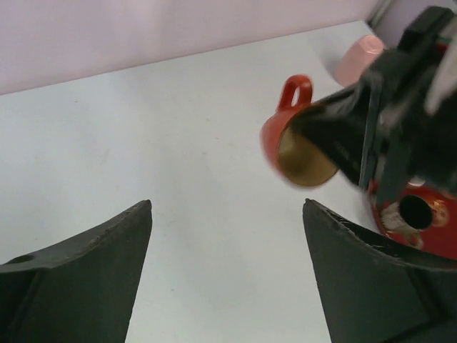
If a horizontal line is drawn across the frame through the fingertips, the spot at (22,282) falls below it.
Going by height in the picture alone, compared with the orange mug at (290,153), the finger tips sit lower.
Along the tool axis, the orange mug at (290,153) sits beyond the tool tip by 6.7 centimeters.
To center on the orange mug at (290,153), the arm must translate right.
